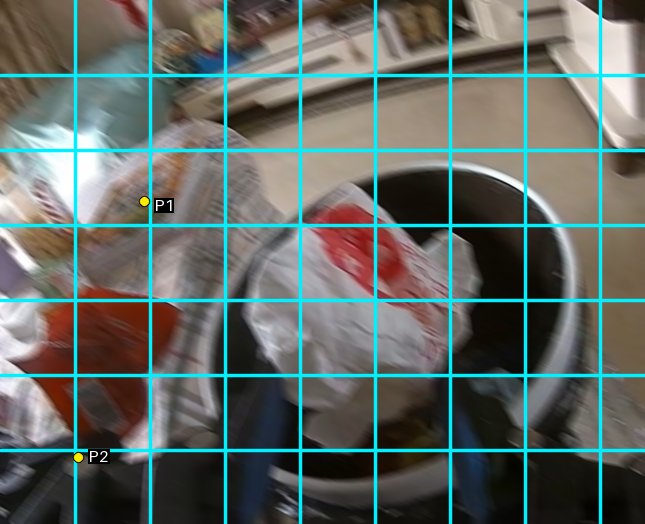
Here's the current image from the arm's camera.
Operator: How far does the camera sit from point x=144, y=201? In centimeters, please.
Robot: ~44.8 cm.
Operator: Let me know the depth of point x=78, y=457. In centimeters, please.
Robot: ~7.1 cm.
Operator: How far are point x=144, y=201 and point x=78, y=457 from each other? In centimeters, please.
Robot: ~42.2 cm.
